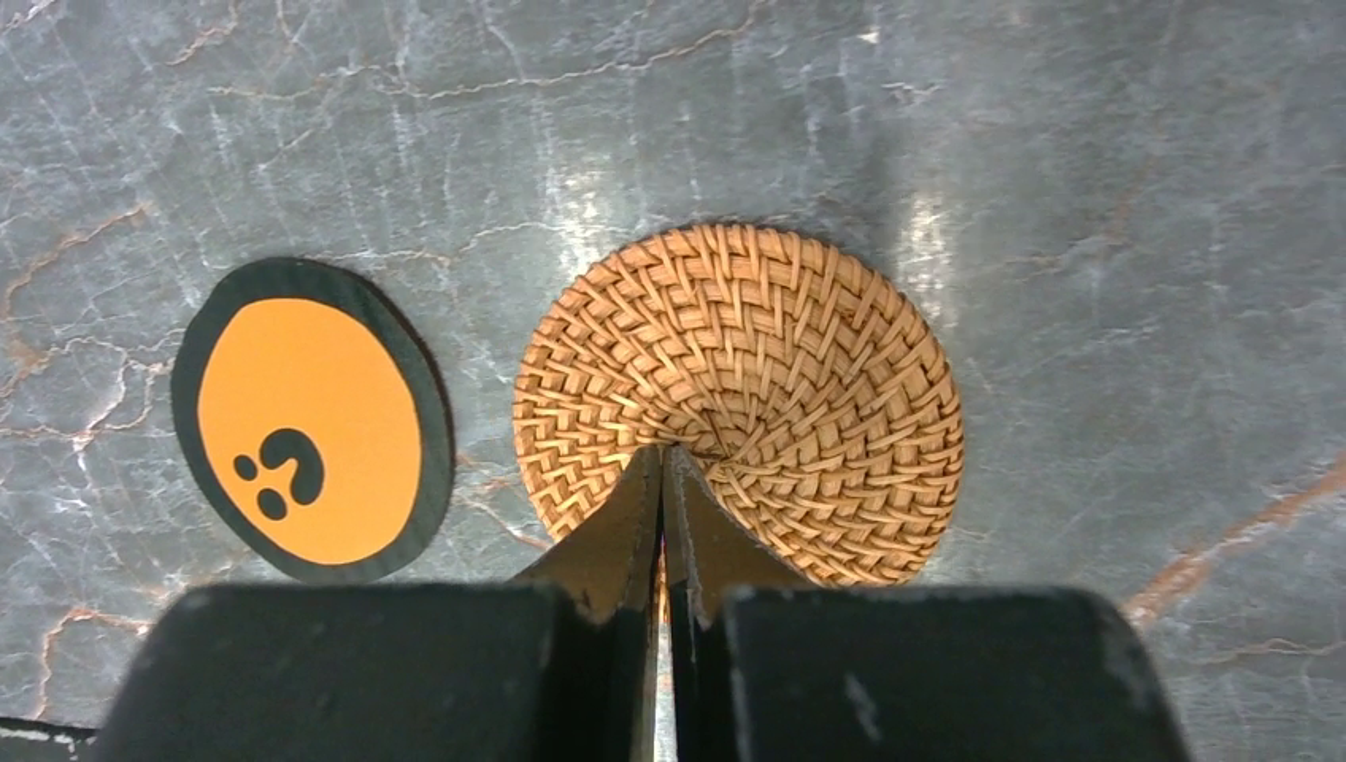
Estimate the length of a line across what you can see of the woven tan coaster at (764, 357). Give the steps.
True span: about 9.5 cm
Edge pixels: (523, 360), (963, 433)
Span in the image = sqrt((963 - 523)^2 + (433 - 360)^2) = 446 px
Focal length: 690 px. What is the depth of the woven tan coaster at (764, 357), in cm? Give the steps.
Distance = focal length * true span / span in the image = 690 * 9.5 / 446 = 14.7 cm
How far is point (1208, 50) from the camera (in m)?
0.116
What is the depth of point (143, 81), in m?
0.160
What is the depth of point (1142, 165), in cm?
12.3
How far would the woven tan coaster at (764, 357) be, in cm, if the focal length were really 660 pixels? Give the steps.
Distance = focal length * true span / span in the image = 660 * 9.5 / 446 = 14.1 cm
